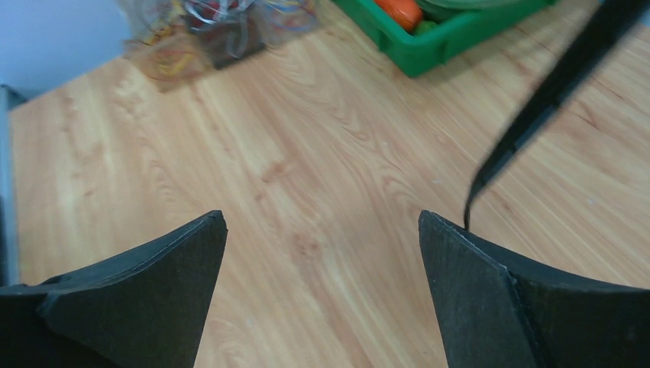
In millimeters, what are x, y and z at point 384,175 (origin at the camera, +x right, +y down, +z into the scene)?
(61, -6, 322)

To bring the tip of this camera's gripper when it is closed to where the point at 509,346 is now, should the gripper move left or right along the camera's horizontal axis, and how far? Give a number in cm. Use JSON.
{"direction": "right", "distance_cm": 5.1}

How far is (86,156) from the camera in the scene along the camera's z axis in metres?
0.40

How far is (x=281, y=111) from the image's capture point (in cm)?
38.1

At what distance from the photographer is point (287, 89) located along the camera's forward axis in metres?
0.40

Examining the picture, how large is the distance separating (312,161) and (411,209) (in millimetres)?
111

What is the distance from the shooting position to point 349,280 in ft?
0.92

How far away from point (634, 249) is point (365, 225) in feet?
0.69

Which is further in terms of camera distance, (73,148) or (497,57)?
(73,148)

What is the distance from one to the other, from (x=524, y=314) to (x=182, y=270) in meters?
0.10

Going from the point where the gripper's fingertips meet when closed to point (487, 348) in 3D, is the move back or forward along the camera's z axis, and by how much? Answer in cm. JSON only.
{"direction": "back", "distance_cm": 6.1}

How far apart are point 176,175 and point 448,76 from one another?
322 millimetres

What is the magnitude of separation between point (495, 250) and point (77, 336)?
10.6 centimetres

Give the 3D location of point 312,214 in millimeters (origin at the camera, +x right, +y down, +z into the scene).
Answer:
(-9, 31, 315)

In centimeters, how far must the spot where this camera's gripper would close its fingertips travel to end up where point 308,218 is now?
16.6

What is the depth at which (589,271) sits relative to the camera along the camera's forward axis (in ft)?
0.83

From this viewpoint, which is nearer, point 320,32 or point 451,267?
point 451,267

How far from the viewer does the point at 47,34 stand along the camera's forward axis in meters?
0.48

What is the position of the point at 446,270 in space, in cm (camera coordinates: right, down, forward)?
(4.5, 3.1, 11.7)

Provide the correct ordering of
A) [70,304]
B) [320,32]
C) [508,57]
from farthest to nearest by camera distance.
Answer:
[320,32]
[508,57]
[70,304]

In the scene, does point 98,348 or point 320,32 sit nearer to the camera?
point 98,348

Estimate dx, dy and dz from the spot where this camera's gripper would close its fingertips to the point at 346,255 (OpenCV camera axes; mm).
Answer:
(27, 47, 142)

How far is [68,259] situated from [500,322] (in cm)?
40.3

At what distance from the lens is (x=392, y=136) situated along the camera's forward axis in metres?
0.34

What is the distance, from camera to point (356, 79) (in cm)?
38.4

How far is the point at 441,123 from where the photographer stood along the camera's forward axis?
33.8 cm

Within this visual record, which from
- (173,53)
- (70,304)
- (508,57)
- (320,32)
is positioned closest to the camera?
(70,304)
